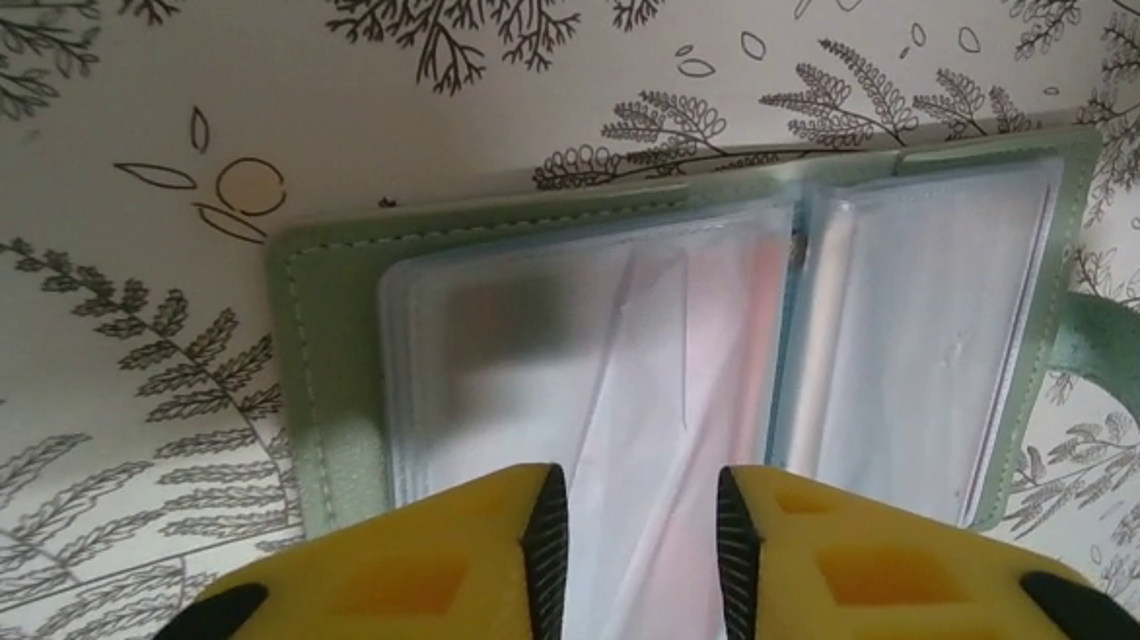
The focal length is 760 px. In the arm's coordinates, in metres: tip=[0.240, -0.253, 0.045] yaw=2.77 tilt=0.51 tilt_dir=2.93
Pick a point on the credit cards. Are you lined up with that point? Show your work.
Credit cards: pixel (681, 337)
Going straight down, the gripper lands at: (558, 392)
Error right in the picture ≈ 0.022 m
Error up in the picture ≈ 0.004 m
Picture right, in the arm's axes = (cos(yaw), sin(yaw)) = (cos(2.77), sin(2.77)) = (-0.932, 0.363)
Picture up, in the arm's axes = (-sin(yaw), cos(yaw)) = (-0.363, -0.932)
Move = error right · picture right + error up · picture up = 0.022 · (-0.932, 0.363) + 0.004 · (-0.363, -0.932) = (-0.022, 0.004) m
Goal = tip + move = (0.240, -0.253) + (-0.022, 0.004) = (0.218, -0.249) m
Length of the move = √((-0.022)² + 0.004²) = 0.022 m
Lined up (within 0.02 m)? 0.022 ≥ 0.02, so no
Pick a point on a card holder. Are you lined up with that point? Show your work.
Card holder: pixel (323, 355)
Going straight down, the gripper lands at: (558, 392)
Error right in the picture ≈ -0.031 m
Error up in the picture ≈ 0.014 m
Picture right, in the arm's axes = (cos(yaw), sin(yaw)) = (cos(2.77), sin(2.77)) = (-0.932, 0.363)
Picture up, in the arm's axes = (-sin(yaw), cos(yaw)) = (-0.363, -0.932)
Move = error right · picture right + error up · picture up = -0.031 · (-0.932, 0.363) + 0.014 · (-0.363, -0.932) = (0.024, -0.024) m
Goal = tip + move = (0.240, -0.253) + (0.024, -0.024) = (0.264, -0.277) m
Length of the move = √(0.024² + (-0.024)²) = 0.034 m
Lined up (within 0.02 m)? 0.034 ≥ 0.02, so no
